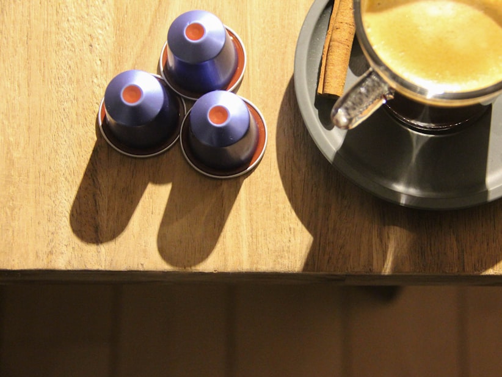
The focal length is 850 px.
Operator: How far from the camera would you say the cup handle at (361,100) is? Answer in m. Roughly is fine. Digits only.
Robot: 0.31
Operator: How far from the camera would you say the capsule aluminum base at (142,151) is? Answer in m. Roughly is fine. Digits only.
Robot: 0.36
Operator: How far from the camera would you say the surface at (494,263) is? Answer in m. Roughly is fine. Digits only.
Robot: 0.36
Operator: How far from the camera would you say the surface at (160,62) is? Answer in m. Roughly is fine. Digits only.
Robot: 0.37
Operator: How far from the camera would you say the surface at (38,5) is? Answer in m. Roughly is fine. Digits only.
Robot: 0.37
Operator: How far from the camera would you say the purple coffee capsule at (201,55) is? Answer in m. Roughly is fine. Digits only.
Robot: 0.34
